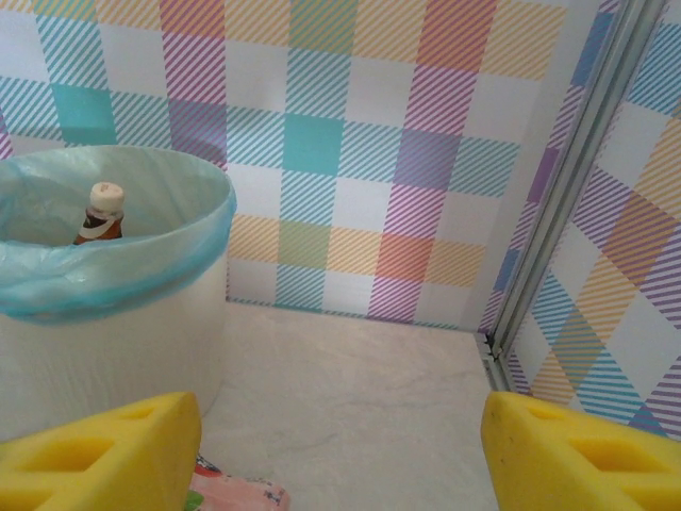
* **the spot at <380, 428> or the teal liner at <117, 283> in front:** the teal liner at <117, 283>
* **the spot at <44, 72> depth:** 0.604m
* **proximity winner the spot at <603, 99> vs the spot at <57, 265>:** the spot at <57, 265>
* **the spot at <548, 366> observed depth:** 0.639m
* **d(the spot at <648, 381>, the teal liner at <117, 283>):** 0.538m
